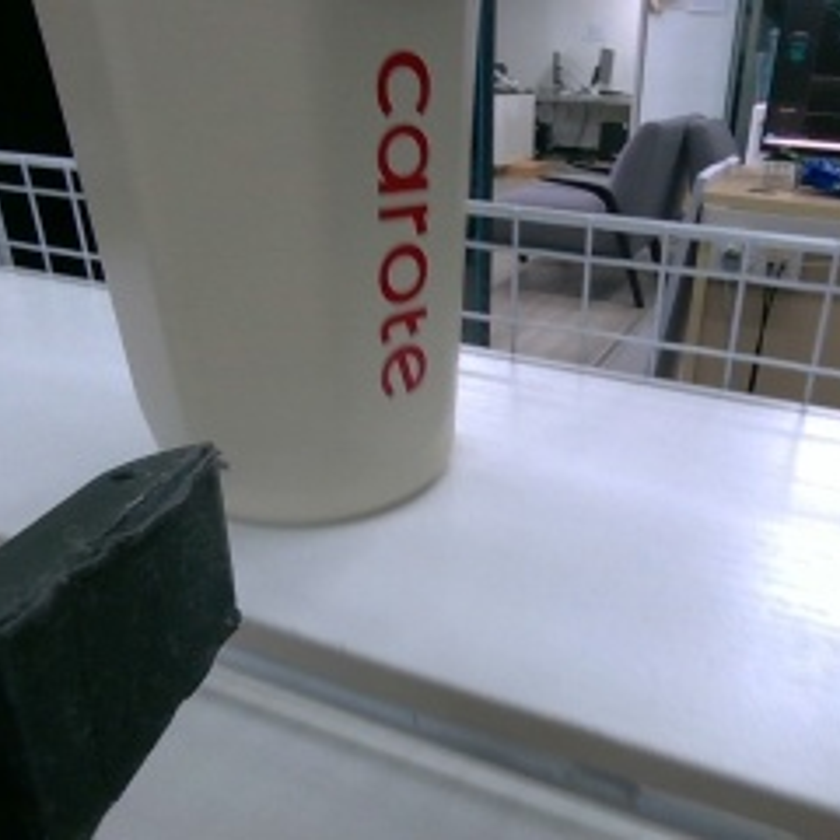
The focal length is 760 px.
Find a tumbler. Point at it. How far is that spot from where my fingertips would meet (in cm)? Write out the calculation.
Where the fingertips would meet: at (597, 463), depth ≈ 11.2 cm
Tumbler: at (274, 246), depth ≈ 13.5 cm
Forward = object depth - fingertip depth = 13.5 - 11.2 = 2.3 cm
Right of the fingertips ≈ -5.5 cm
Down from the fingertips ≈ -3.7 cm
Straight-line distance = √(forward² + right² + down²) = √(2.3² + (-5.5)² + (-3.7)²) = 7.0 cm
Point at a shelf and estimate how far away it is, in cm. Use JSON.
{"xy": [673, 579], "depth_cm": 15.3}
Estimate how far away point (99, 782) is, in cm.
6.5
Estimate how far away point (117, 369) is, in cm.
24.5
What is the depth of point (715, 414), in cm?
22.8
